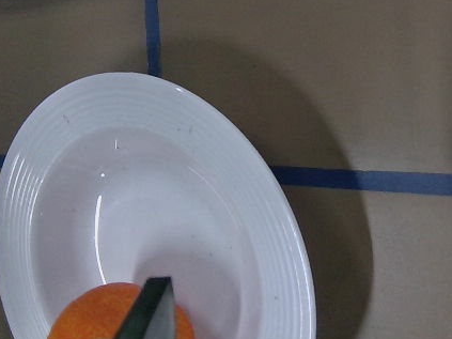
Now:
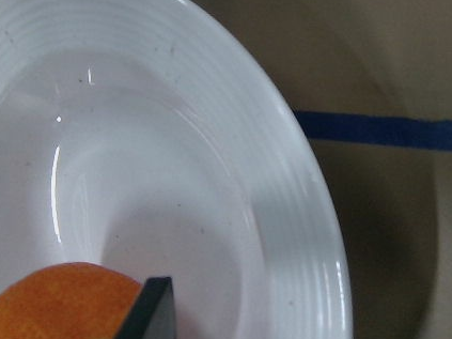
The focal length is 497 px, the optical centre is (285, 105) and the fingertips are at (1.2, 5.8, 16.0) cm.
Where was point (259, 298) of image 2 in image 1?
[253, 298]
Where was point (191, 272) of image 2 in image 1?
[203, 285]
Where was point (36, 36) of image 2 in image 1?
[87, 119]
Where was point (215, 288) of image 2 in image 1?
[221, 296]
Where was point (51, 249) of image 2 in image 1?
[93, 275]
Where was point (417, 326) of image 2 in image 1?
[362, 313]
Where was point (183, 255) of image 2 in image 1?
[196, 273]
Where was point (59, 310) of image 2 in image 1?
[114, 314]
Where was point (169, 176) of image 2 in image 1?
[185, 216]
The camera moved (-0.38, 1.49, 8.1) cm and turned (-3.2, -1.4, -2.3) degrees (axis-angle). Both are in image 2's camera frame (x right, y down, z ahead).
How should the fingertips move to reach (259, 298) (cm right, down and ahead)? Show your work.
Same point in image 1: (253, 298)
Lens distortion: small
Corrected for the turn = (253, 298) rotated by (3.2, 1.4, 2.3) degrees = (259, 265)
Shift in y = 265 - 298 = -33 px
Pixels from centre = 265 - 105 = 160 px
Depth = (focal length * move down - pixels from centre * move ahead) / shift = (497 * 1.49 - 160 * 8.1) / (-33) = (740.53 - 1296) / (-33) = -555.47 / (-33) = 16.8 cm
Right of the camera = (x - centre x) * depth / focal length = (259 - 285) * 16.8 / 497 = -0.9 cm
Down from the camera = (y - centre y) * depth / focal length = (298 - 105) * 16.8 / 497 = 6.5 cm
Offset = (right, down, depth) - fingertips = (-0.9, 6.5, 16.8) - (1.2, 5.8, 16.0) = (-2.1, 0.7, 0.8) cm
Is that point where the fingertips would close? maybe
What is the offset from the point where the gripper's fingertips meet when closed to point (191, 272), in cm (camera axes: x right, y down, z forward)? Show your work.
Same point in image 1: (203, 285)
Lens distortion: small
Corrected for the turn = (203, 285) rotated by (3.2, 1.4, 2.3) degrees = (210, 250)
Shift in y = 250 - 272 = -22 px
Pixels from centre = 250 - 105 = 145 px
Depth = (focal length * move down - pixels from centre * move ahead) / shift = (497 * 1.49 - 145 * 8.1) / (-22) = (740.53 - 1174.5) / (-22) = -433.97 / (-22) = 19.7 cm
Right of the camera = (x - centre x) * depth / focal length = (191 - 285) * 19.7 / 497 = -3.7 cm
Down from the camera = (y - centre y) * depth / focal length = (272 - 105) * 19.7 / 497 = 6.6 cm
Offset = (right, down, depth) - fingertips = (-3.7, 6.6, 19.7) - (1.2, 5.8, 16.0) = (-4.9, 0.8, 3.7) cm
Is that point where the fingertips would close? no
